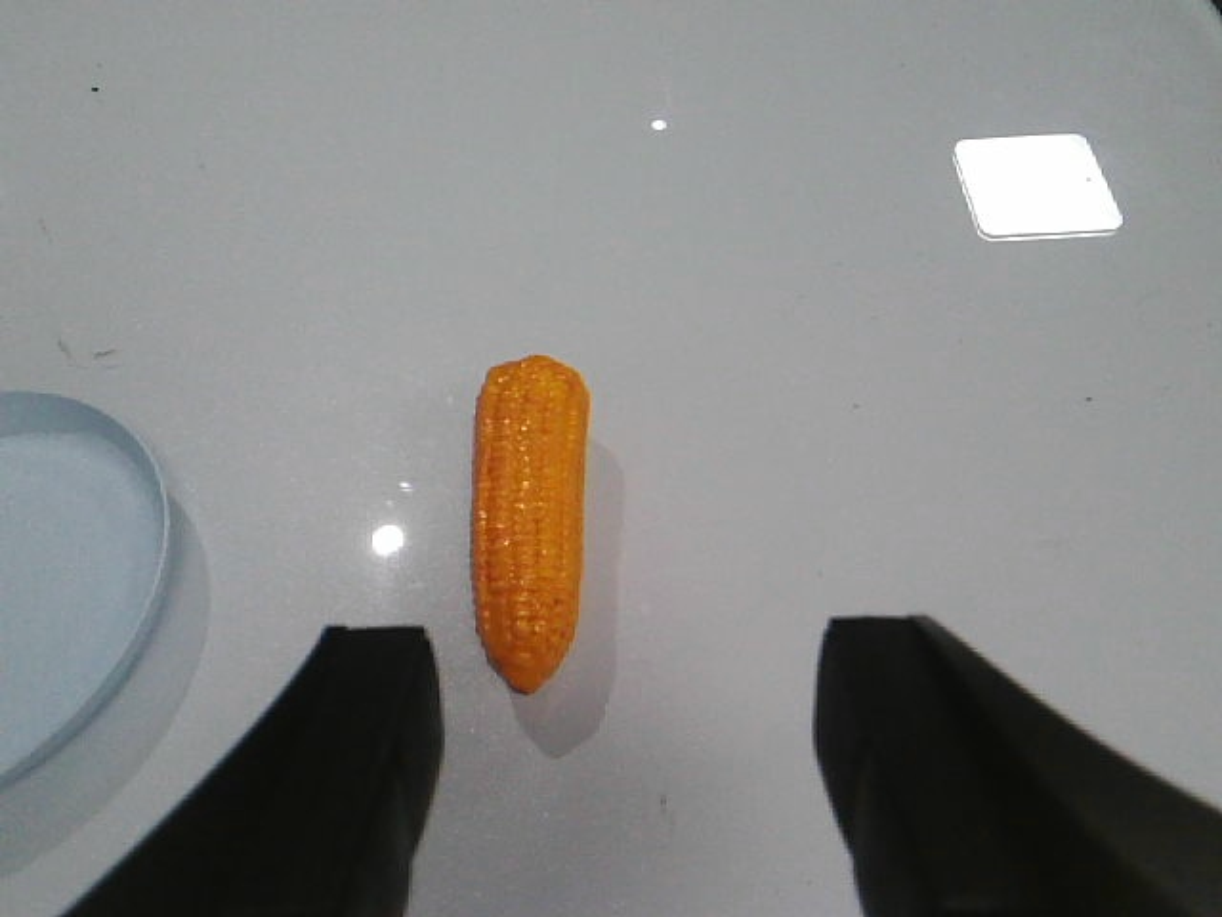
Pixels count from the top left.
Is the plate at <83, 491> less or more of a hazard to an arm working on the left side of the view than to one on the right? more
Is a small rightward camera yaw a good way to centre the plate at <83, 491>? no
